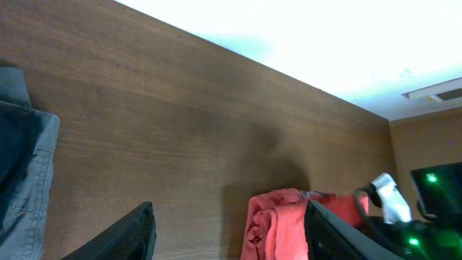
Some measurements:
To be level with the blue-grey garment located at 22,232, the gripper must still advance 8.8 centimeters.
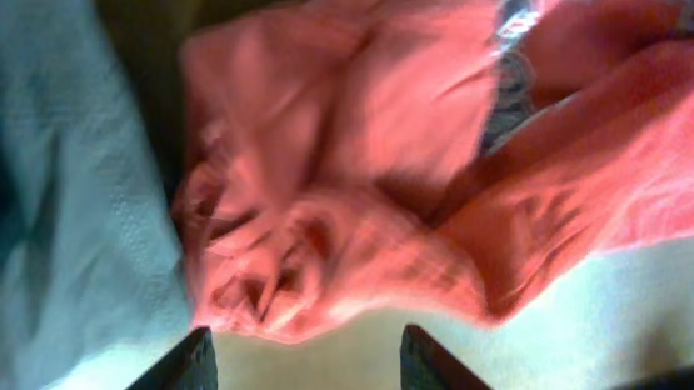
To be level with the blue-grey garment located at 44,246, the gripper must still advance 4.4 centimeters.
